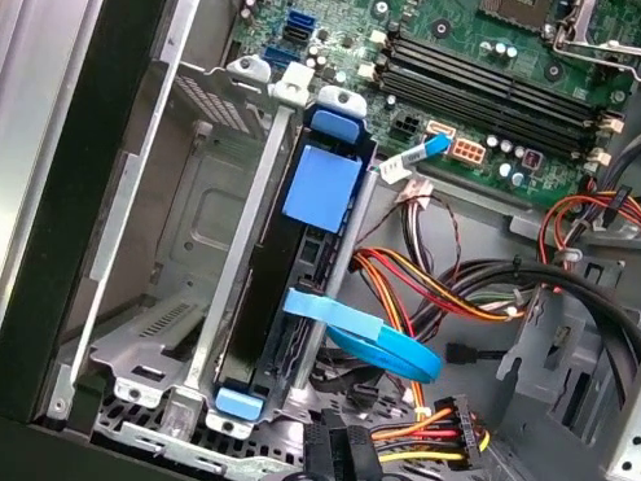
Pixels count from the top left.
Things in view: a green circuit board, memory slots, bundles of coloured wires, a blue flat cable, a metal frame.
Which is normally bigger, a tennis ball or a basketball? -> A basketball
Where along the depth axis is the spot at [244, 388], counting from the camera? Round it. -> 19 centimetres
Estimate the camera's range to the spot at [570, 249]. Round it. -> 30 centimetres
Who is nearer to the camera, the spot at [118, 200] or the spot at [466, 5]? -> The spot at [118, 200]
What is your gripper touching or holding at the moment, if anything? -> Nothing that I can see
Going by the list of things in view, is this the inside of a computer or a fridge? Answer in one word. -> Computer
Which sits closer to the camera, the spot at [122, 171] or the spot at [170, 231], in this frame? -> The spot at [122, 171]
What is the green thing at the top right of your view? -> It is a computer's circuit board, with long black memory slots on it.
